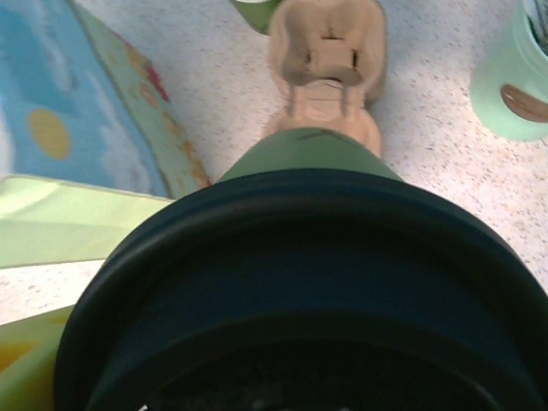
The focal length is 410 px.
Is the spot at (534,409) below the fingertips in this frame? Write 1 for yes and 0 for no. 1
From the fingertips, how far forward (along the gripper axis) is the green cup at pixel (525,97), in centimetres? 24.5 cm
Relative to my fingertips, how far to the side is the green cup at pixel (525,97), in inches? right 6.8 in
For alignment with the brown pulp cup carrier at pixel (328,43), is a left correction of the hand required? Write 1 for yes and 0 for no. 0
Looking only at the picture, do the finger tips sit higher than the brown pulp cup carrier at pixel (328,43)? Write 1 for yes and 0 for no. 0
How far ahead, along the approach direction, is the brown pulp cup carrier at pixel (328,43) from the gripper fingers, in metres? 0.349 m
